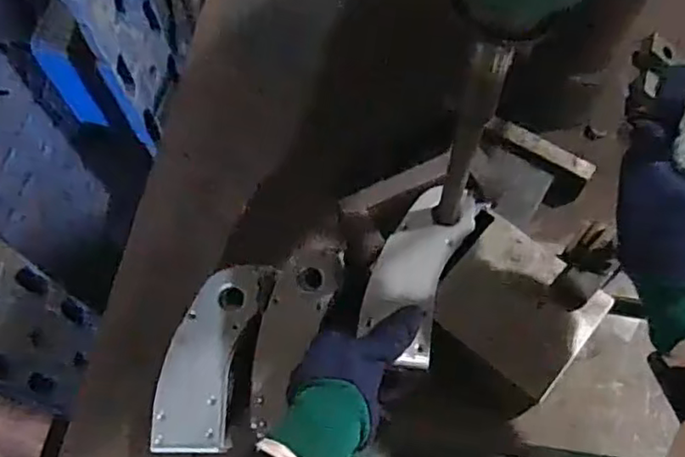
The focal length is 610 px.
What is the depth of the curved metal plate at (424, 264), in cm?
53.2
